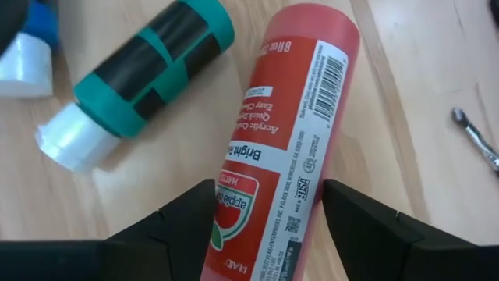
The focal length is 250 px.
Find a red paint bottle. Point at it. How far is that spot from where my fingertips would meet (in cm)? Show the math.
Where the fingertips would meet: pixel (274, 187), depth ≈ 11.0 cm
Red paint bottle: pixel (288, 133), depth ≈ 9.6 cm
Ahead = object depth − fingertip depth = 9.6 − 11.0 = -1.4 cm
Right of the fingertips ≈ 0.4 cm
Down from the fingertips ≈ -2.3 cm
Total distance = √(ahead² + right² + down²) = √((-1.4)² + 0.4² + (-2.3)²) = 2.7 cm
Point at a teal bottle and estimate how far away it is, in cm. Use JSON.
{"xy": [141, 78], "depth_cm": 10.6}
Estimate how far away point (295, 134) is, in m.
0.097
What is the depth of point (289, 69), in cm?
10.1
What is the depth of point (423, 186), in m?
0.169
